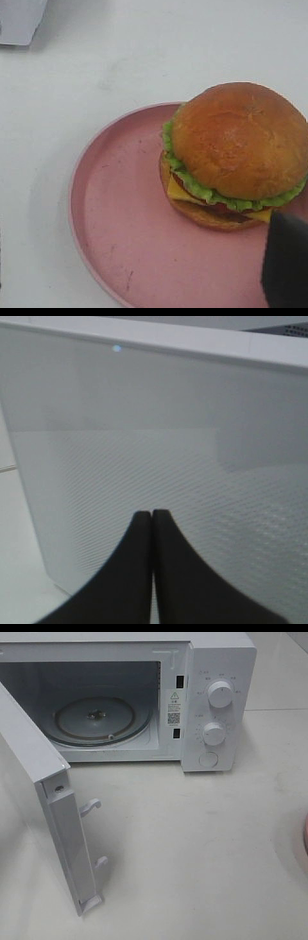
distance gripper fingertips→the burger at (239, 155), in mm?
Around 222mm.
